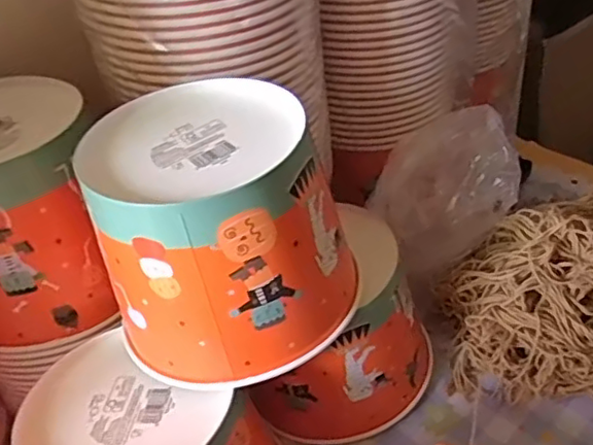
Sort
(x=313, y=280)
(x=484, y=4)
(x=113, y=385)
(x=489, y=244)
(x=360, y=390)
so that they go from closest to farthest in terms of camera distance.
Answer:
(x=313, y=280), (x=113, y=385), (x=360, y=390), (x=489, y=244), (x=484, y=4)

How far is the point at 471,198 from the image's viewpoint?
0.512 m

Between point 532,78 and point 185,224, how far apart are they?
3.237 feet

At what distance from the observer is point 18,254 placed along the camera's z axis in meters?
0.427

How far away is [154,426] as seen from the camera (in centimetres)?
39.4

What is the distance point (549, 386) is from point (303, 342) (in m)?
0.244

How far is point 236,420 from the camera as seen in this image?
0.397 metres

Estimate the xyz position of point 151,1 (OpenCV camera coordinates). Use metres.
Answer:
(-0.087, -0.136, 0.405)

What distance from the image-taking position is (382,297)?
17.19 inches

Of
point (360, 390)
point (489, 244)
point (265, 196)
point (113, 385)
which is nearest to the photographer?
point (265, 196)

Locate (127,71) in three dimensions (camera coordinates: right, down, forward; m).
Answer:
(-0.113, -0.103, 0.450)

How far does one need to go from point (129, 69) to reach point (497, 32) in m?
0.413

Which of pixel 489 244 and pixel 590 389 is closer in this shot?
pixel 590 389

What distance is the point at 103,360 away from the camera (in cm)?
44.3

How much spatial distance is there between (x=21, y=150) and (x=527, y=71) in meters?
0.953

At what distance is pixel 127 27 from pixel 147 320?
7.50 inches

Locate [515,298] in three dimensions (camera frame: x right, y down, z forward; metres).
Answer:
(0.189, 0.066, 0.510)

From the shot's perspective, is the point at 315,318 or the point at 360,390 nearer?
the point at 315,318

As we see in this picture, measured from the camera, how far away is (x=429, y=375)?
53.3cm

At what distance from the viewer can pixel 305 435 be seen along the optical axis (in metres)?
0.501

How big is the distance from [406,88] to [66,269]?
0.325m

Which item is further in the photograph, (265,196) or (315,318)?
(315,318)

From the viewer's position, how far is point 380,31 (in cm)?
53.4
